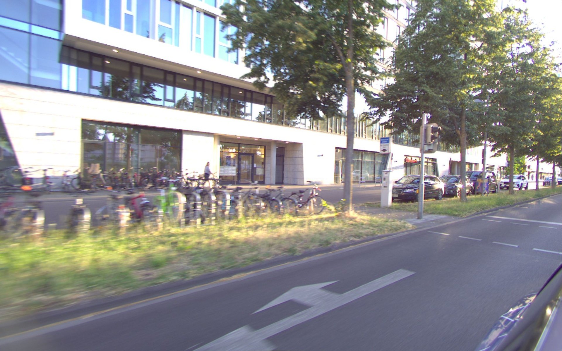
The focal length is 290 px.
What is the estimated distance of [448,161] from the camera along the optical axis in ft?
151

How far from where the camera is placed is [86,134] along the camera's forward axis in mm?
15624

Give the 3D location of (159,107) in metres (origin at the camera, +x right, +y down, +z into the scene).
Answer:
(-7.13, -3.74, 17.52)

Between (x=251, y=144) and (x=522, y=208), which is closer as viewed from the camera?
(x=522, y=208)

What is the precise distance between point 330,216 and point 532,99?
19.8 m

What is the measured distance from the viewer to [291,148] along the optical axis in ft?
87.5

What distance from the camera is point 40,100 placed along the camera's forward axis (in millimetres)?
13993

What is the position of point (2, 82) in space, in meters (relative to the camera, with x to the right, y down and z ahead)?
(-12.46, -3.90, 13.16)

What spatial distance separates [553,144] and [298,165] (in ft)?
78.3

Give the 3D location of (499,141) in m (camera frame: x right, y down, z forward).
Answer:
(14.68, -1.95, 19.20)

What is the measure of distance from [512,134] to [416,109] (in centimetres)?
1048

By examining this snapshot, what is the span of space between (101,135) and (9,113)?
12.5ft

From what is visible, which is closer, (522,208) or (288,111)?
(288,111)

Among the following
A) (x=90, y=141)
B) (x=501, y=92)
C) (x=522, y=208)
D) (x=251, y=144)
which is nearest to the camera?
(x=522, y=208)

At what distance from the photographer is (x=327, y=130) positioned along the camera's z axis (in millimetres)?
27747

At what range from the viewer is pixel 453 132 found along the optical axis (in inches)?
597

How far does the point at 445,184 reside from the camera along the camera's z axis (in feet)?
63.1

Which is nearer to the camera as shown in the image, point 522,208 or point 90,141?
point 522,208

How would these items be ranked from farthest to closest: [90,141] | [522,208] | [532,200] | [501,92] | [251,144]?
[251,144], [501,92], [532,200], [90,141], [522,208]

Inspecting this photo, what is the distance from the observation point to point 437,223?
8.97m

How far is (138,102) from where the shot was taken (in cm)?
1694

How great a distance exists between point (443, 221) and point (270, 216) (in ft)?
17.9

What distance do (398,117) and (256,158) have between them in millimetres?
15042
